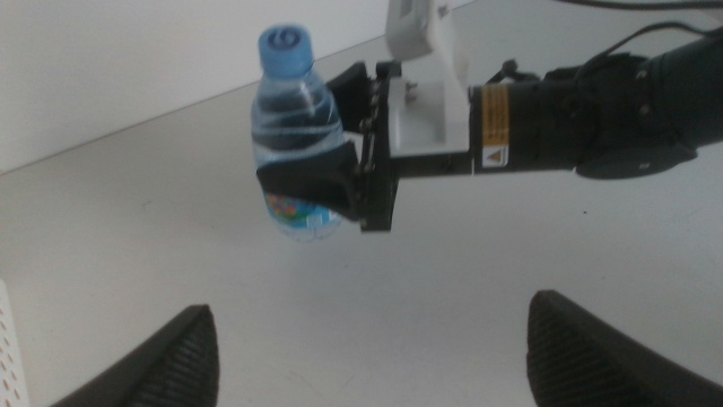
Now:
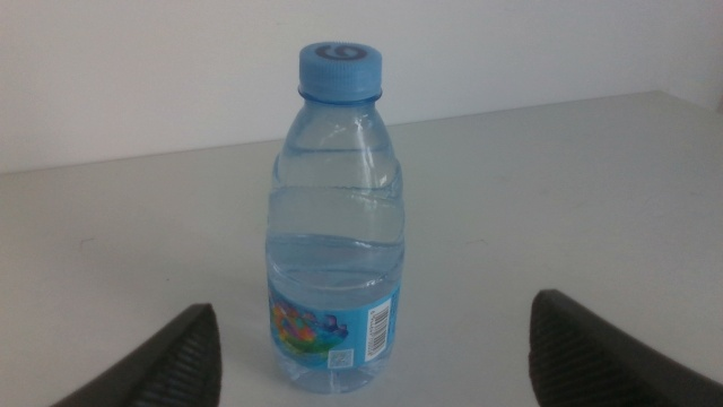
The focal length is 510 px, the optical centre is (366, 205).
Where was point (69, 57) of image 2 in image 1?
[68, 66]
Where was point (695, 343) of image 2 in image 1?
[563, 225]
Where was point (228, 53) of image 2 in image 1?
[194, 28]
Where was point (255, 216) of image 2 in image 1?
[251, 170]
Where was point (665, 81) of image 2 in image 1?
out of view
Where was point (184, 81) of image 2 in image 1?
[163, 59]
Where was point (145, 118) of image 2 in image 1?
[139, 95]
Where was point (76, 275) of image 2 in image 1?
[140, 245]
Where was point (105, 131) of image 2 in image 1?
[111, 112]
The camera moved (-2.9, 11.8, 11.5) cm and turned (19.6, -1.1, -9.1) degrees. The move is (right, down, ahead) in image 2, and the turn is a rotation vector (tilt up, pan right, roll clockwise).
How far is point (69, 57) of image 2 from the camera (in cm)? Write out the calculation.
In image 1: (68, 66)
Lens distortion: small
With the camera's turn undone = (68, 66) rotated by (-19.6, 1.1, 9.1) degrees = (105, 202)
Parallax in y = 202 - 57 = 145 px
Pixels from centre = 202 - 205 = -3 px
Depth = (focal length * move down - pixels from centre * move ahead) / parallax = (510 * 11.8 - (-3) * 11.5) / 145 = (6018 - (-34.5)) / 145 = 6052.5 / 145 = 41.7 cm
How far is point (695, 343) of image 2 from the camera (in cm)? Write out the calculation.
In image 1: (563, 225)
Lens distortion: small
With the camera's turn undone = (563, 225) rotated by (-19.6, 1.1, 9.1) degrees = (571, 446)
Parallax in x = 571 - 695 = -124 px
Pixels from centre = 571 - 366 = 205 px
Depth = (focal length * move right - pixels from centre * move ahead) / parallax = (510 * (-2.9) - 205 * 11.5) / (-124) = (-1479 - 2357.5) / (-124) = -3836.5 / (-124) = 30.9 cm
